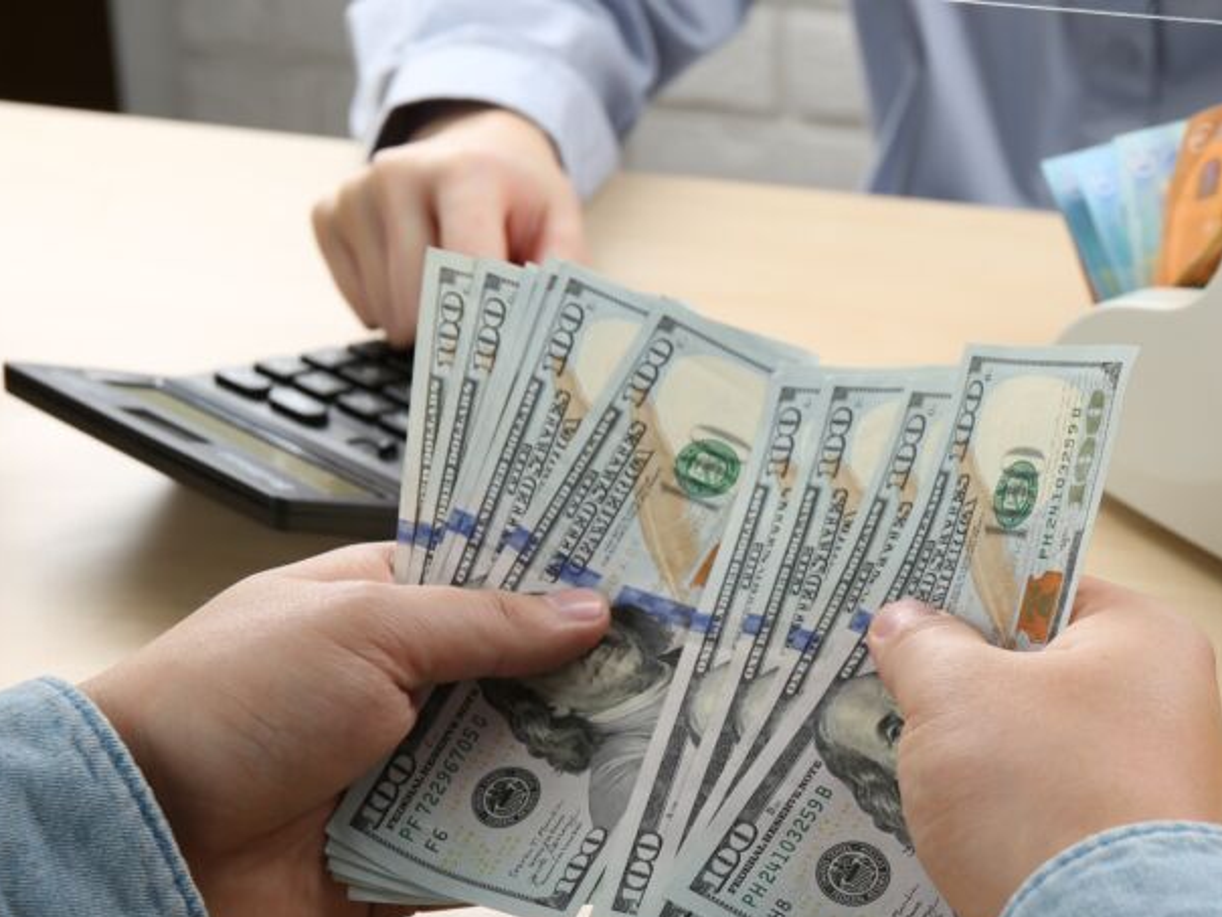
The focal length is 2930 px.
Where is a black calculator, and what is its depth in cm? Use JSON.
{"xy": [255, 430], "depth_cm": 87.2}
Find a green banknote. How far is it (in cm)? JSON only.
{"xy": [842, 737], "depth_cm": 71.6}
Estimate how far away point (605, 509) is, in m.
0.746
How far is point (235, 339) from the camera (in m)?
1.002
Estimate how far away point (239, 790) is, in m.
0.686
